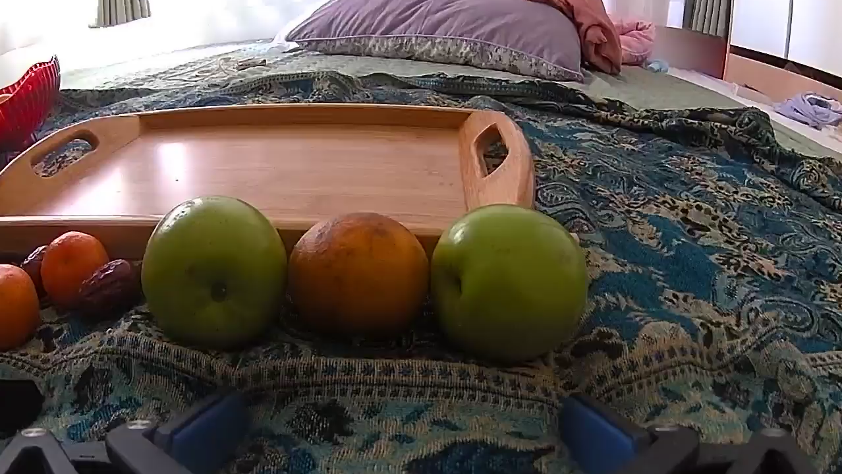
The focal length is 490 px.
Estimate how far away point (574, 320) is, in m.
0.159
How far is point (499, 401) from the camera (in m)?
0.150
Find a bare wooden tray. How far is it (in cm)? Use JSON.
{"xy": [288, 169], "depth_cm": 32.0}
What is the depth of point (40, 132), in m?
0.526
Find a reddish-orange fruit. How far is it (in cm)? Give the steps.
Pixel: (360, 272)
Edge pixels: (288, 267), (428, 279)
Span in pixels = √((428 − 288)² + (279 − 267)²) = 141 px
Physical span ≈ 4.9 cm
Distance = focal length × physical span / span in pixels = 490 × 4.9 / 141 = 17.0 cm
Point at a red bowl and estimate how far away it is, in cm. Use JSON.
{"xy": [4, 119], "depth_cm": 38.3}
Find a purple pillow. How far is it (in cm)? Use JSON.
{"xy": [446, 17], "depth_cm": 92.1}
